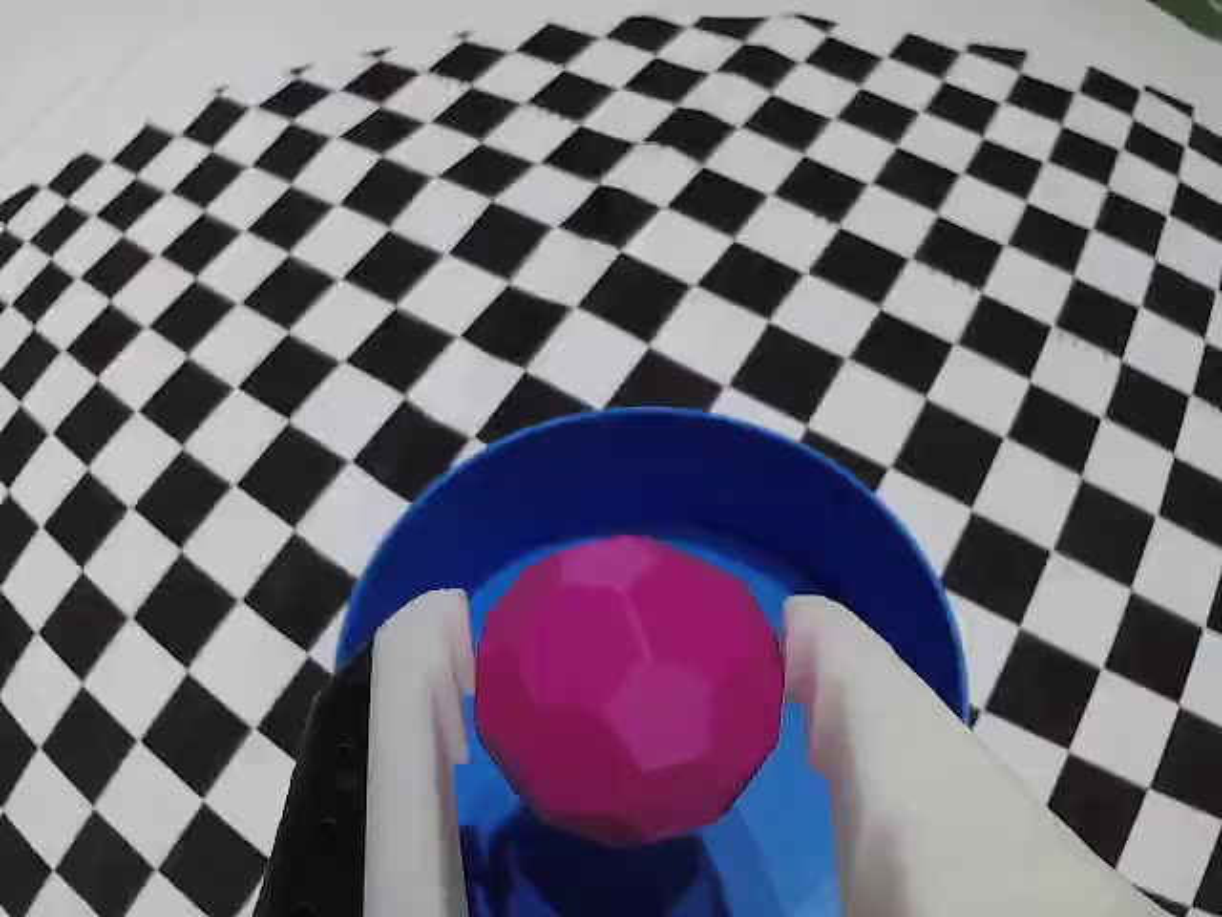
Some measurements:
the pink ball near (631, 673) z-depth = 4.4 in.
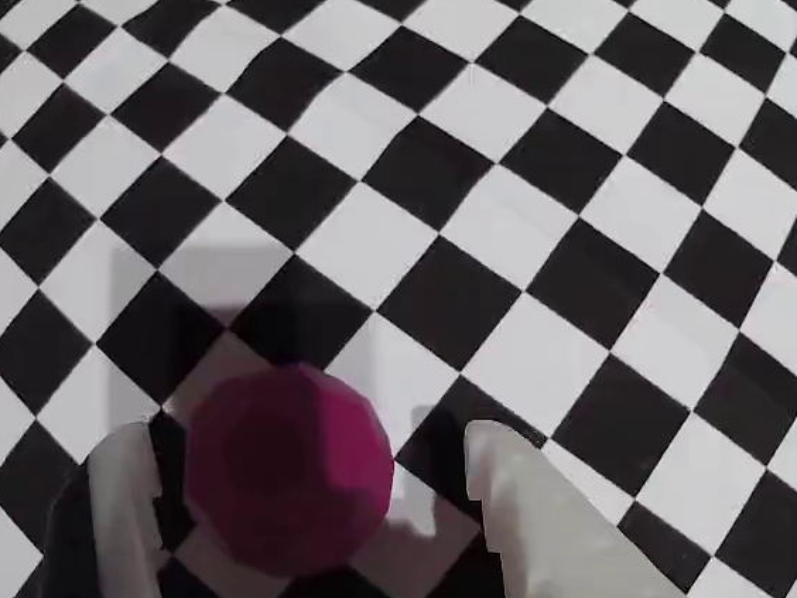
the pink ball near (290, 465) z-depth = 4.4 in.
